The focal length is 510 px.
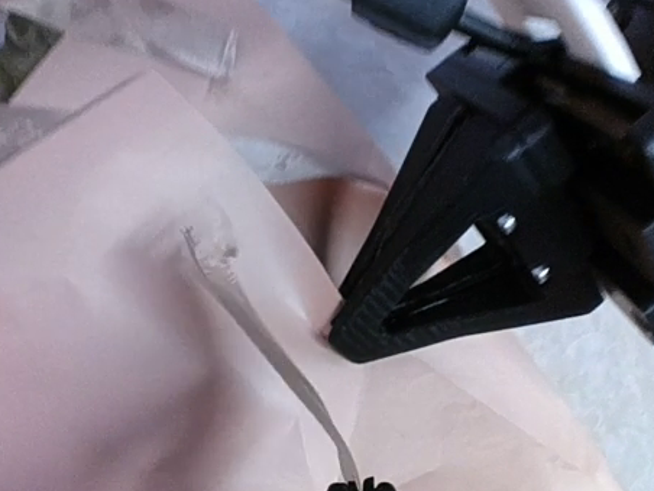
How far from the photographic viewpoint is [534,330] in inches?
9.84

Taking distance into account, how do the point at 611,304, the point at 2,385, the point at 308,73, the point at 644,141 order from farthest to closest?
the point at 611,304, the point at 308,73, the point at 2,385, the point at 644,141

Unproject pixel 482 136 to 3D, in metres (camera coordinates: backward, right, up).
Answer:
(-0.115, 0.037, 0.026)

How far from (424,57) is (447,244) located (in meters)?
0.214

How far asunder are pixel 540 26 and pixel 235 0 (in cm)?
17.9

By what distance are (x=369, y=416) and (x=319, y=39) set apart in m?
0.204

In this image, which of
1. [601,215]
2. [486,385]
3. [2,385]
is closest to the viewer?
[601,215]

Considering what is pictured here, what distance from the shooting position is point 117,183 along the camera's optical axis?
16.9 centimetres

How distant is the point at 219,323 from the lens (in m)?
0.172

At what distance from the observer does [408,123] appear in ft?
0.899

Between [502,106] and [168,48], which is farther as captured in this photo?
[168,48]

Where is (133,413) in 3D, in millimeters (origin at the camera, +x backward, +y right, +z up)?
(-160, -66, -57)

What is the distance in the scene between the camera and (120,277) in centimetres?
16.9

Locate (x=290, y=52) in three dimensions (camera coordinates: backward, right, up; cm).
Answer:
(-23.9, -1.9, 9.4)

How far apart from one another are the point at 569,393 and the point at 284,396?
0.162 meters

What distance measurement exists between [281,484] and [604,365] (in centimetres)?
20.2

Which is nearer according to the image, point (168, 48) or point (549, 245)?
point (549, 245)

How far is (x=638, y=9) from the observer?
4.34 inches

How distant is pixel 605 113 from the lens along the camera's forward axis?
0.318 ft

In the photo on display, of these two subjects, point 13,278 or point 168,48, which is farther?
point 168,48

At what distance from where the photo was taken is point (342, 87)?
267 mm

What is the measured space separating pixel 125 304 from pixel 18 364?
0.145ft

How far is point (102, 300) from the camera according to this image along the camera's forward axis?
0.166 meters
